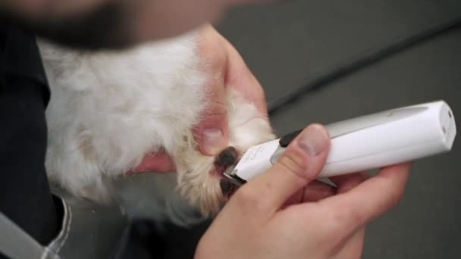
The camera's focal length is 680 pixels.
The true width of the white electric clipper @ (x=365, y=141) is 0.034 m.
In the real world, the longest dimension of the white electric clipper @ (x=365, y=141) is about 0.150 m.
The white electric clipper @ (x=365, y=141) has a depth from the camera of 0.446 m.
